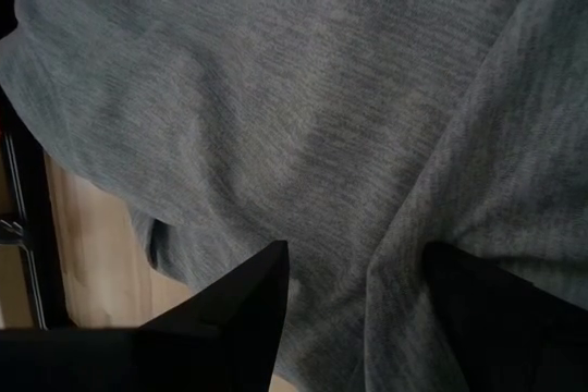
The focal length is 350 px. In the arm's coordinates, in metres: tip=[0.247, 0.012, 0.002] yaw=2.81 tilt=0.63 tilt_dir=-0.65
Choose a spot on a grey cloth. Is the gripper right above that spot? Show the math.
Grey cloth: pixel (357, 129)
Spot straight below the gripper: (367, 260)
Offset right in the image ~ -0.005 m
Offset up in the image ~ 0.039 m
Image right, in the arm's axes = (cos(yaw), sin(yaw)) = (cos(2.81), sin(2.81)) = (-0.946, 0.326)
Image up, in the arm's axes = (-sin(yaw), cos(yaw)) = (-0.326, -0.946)
Move = offset right * image right + offset up * image up = -0.005 * (-0.946, 0.326) + 0.039 * (-0.326, -0.946) = (-0.008, -0.039) m
Goal = tip + move = (0.247, 0.012) + (-0.008, -0.039) = (0.239, -0.027) m
Distance to move = sqrt((-0.008)**2 + (-0.039)**2) = 0.040 m
Lined up (within 0.02 m)? 0.040 >= 0.02, so no
